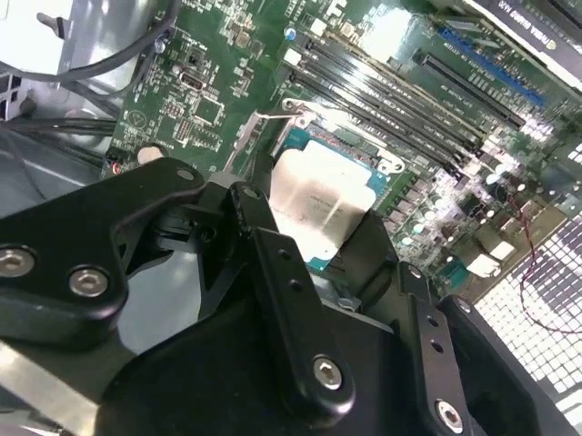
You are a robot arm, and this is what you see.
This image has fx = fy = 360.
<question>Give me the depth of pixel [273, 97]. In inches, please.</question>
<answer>9.4</answer>
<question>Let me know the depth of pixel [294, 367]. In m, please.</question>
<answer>0.060</answer>
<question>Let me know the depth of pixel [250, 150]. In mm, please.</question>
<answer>259</answer>
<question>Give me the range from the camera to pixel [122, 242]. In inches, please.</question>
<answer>3.2</answer>
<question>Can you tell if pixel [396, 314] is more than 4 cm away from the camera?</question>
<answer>Yes</answer>
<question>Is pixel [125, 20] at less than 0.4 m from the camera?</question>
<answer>Yes</answer>
